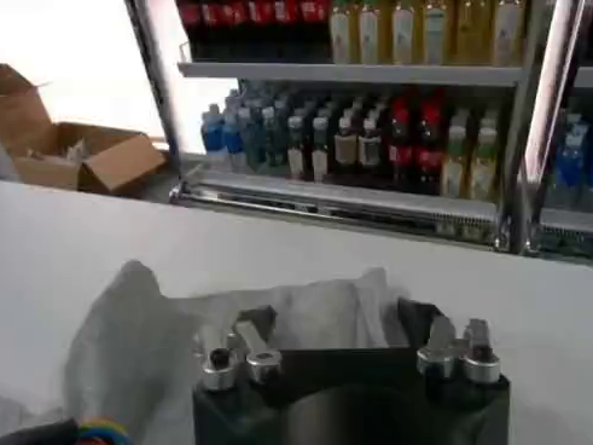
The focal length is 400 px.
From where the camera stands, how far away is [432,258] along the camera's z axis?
254 mm

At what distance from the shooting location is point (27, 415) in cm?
19.7

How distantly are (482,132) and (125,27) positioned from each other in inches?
70.62

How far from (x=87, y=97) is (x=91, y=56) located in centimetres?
26.3

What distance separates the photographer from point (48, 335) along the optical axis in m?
0.24

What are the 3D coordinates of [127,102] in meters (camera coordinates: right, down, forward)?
(-0.912, -0.649, 2.248)

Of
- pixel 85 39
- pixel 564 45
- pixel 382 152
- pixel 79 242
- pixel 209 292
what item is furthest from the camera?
pixel 85 39

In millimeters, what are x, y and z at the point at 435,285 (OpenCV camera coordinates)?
(83, 38, 233)

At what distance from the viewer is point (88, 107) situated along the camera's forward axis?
2.40 meters

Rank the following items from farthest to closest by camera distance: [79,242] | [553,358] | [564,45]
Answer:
[564,45] → [79,242] → [553,358]

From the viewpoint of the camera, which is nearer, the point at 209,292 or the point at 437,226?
the point at 209,292

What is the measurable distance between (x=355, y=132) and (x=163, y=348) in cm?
91.7

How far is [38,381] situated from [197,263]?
0.352 ft

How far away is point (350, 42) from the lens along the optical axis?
0.95 metres

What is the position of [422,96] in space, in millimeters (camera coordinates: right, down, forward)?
(339, -339, 1057)

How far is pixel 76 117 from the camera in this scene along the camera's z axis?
8.165 ft

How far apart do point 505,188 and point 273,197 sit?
0.63 m

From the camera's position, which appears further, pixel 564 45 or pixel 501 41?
pixel 501 41

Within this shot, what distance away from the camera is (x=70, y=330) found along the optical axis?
241 mm

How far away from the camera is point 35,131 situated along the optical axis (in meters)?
2.35

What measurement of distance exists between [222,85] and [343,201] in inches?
43.38

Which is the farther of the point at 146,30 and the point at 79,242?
the point at 146,30

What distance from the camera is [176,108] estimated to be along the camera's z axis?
2085mm
